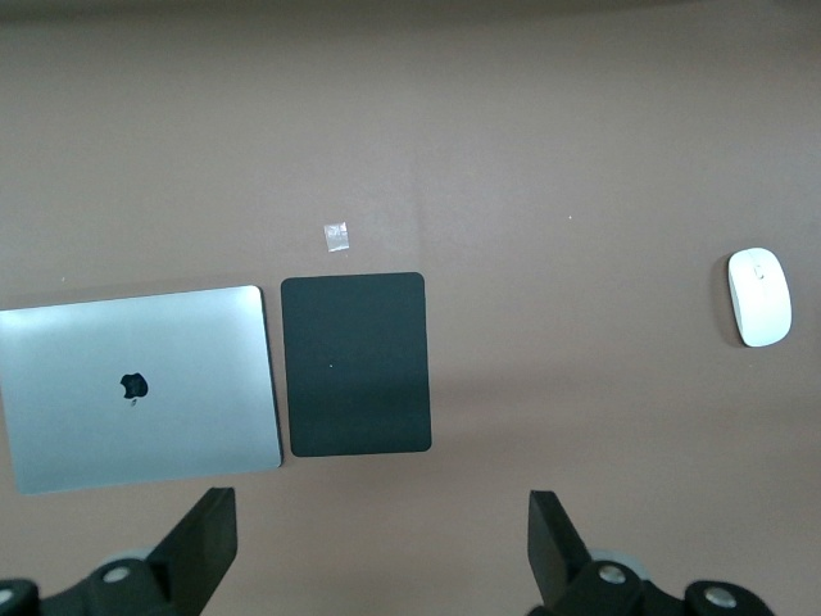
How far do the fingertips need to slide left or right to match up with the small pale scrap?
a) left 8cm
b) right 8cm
a)
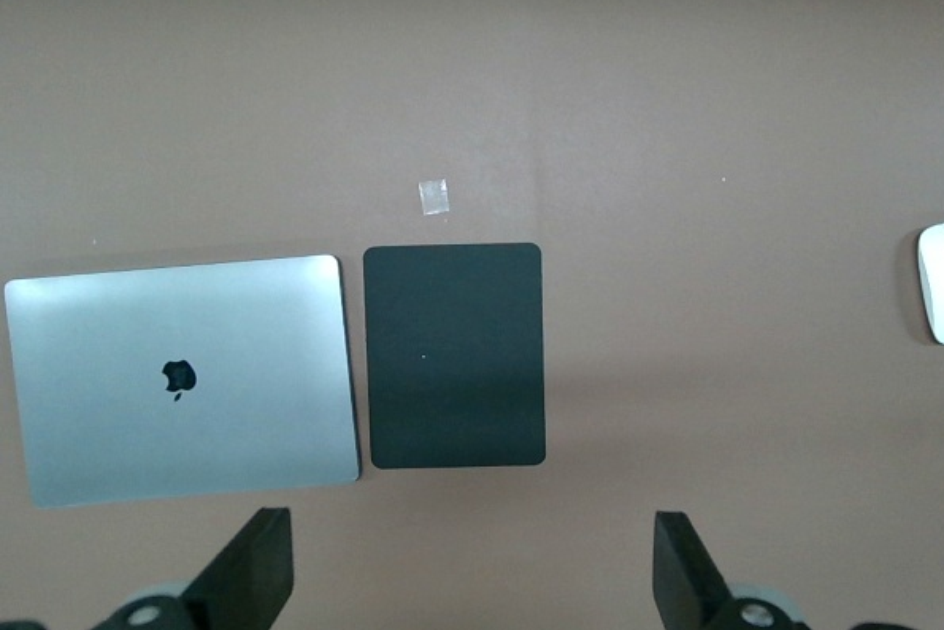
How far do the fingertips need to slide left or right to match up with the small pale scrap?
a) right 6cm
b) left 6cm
b)
